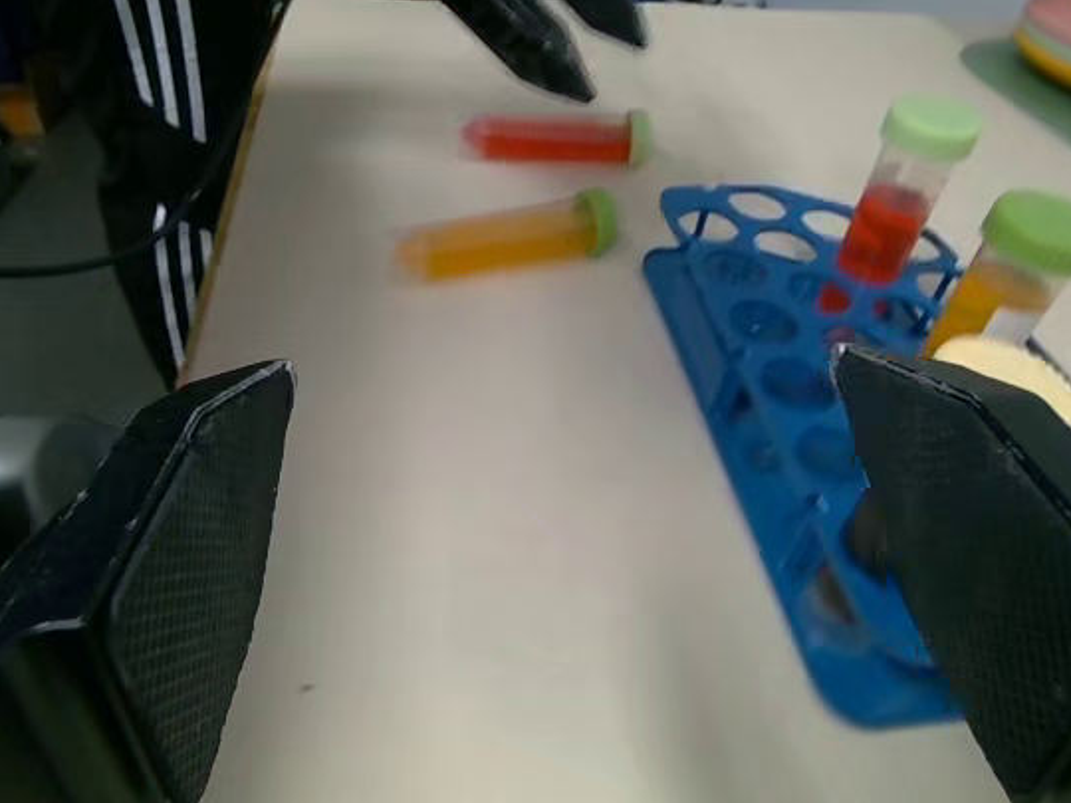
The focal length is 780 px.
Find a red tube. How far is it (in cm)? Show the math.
Position in the image: (556, 139)
Endpoints: (465, 138), (647, 138)
Size in pixels = 647 − 465 = 182 px
Physical size ≈ 11.2 cm
Depth = focal length × physical size ÷ size in pixels = 780 × 11.2 ÷ 182 = 48.0 cm
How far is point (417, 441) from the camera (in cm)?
31.7
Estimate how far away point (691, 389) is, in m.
0.347
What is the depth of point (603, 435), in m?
0.325
